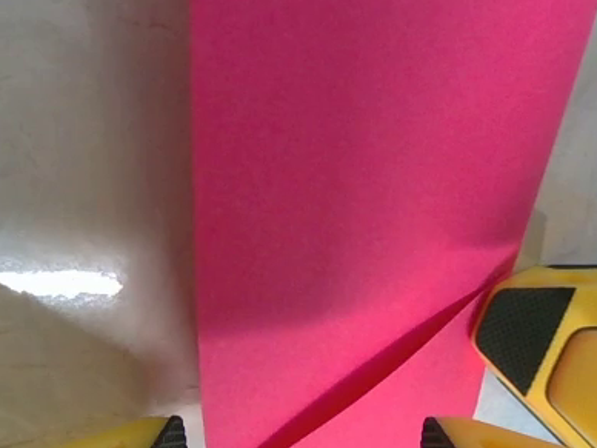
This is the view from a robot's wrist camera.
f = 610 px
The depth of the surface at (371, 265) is 0.112 m.
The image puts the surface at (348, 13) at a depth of 0.082 m.
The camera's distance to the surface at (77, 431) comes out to 0.089 m.
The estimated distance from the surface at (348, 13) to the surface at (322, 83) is 0.010 m.
